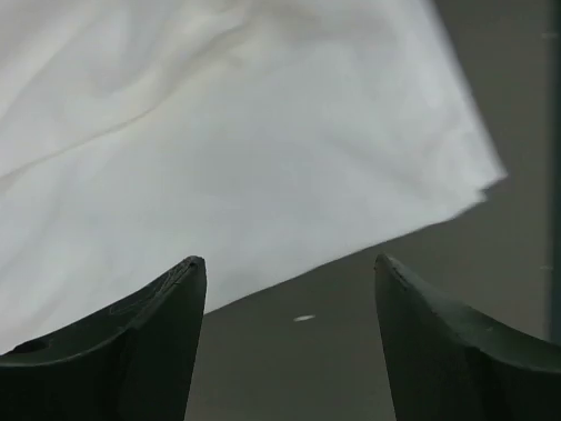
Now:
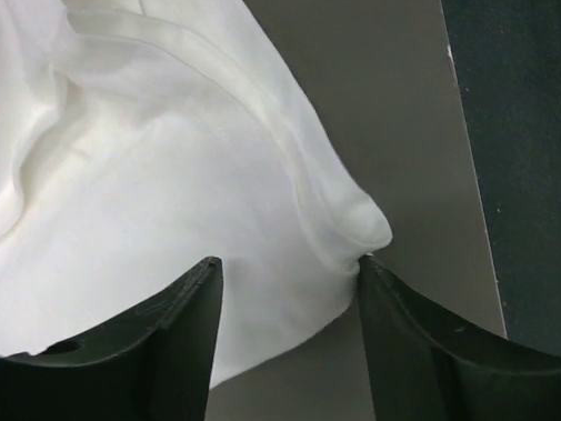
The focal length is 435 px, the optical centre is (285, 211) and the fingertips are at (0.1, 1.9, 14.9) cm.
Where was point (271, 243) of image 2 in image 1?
[398, 161]
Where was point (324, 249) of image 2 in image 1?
[446, 173]
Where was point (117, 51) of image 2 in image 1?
out of view
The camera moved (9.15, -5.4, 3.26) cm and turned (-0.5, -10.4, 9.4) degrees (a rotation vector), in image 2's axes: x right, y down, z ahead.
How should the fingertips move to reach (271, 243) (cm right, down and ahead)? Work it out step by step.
Same point in image 1: (398, 161)
Lens distortion: small
Corrected for the turn = (398, 161) rotated by (0.5, 10.4, -9.4) degrees = (476, 128)
Parallax in x = 476 − 271 = 205 px
Pixels from centre = 476 − 285 = 191 px
Depth = (focal length × move right − pixels from centre × move ahead) / parallax = (435 × 9.15 − 191 × 3.26) / 205 = (3980.25 − 622.66) / 205 = 3357.59 / 205 = 16.4 cm
Right of the camera = (x − centre x) × depth / focal length = (271 − 285) × 16.4 / 435 = -0.5 cm
Down from the camera = (y − centre y) × depth / focal length = (243 − 211) × 16.4 / 435 = 1.2 cm
Offset = (right, down, depth) − fingertips = (-0.5, 1.2, 16.4) − (0.1, 1.9, 14.9) = (-0.6, -0.7, 1.5) cm
Between the fingers? maybe
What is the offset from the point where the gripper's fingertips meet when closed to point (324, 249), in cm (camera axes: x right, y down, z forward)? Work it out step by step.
Same point in image 1: (446, 173)
Lens distortion: small
Corrected for the turn = (446, 173) rotated by (0.5, 10.4, -9.4) degrees = (533, 131)
Parallax in x = 533 − 324 = 209 px
Pixels from centre = 533 − 285 = 248 px
Depth = (focal length × move right − pixels from centre × move ahead) / parallax = (435 × 9.15 − 248 × 3.26) / 209 = (3980.25 − 808.48) / 209 = 3171.77 / 209 = 15.2 cm
Right of the camera = (x − centre x) × depth / focal length = (324 − 285) × 15.2 / 435 = 1.4 cm
Down from the camera = (y − centre y) × depth / focal length = (249 − 211) × 15.2 / 435 = 1.3 cm
Offset = (right, down, depth) − fingertips = (1.4, 1.3, 15.2) − (0.1, 1.9, 14.9) = (1.3, -0.6, 0.3) cm
Between the fingers? maybe
